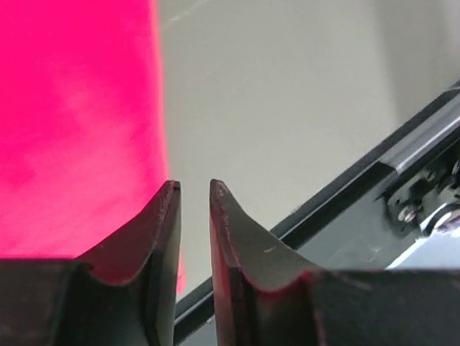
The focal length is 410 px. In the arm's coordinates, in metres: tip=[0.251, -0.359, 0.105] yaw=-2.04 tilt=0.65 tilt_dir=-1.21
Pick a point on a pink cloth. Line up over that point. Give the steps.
Pink cloth: pixel (7, 126)
Where the gripper would land: (123, 118)
Error right in the picture ≈ -0.056 m
Error up in the picture ≈ 0.006 m
Picture right, in the arm's axes = (cos(yaw), sin(yaw)) = (cos(-2.04), sin(-2.04)) = (-0.452, -0.892)
Picture up, in the arm's axes = (-sin(yaw), cos(yaw)) = (0.892, -0.452)
Move = error right × picture right + error up × picture up = -0.056 × (-0.452, -0.892) + 0.006 × (0.892, -0.452) = (0.031, 0.047) m
Goal = tip + move = (0.251, -0.359) + (0.031, 0.047) = (0.282, -0.312) m
Length of the move = √(0.031² + 0.047²) = 0.056 m
Already lined up (within 0.02 m)? 0.056 ≥ 0.02, so no
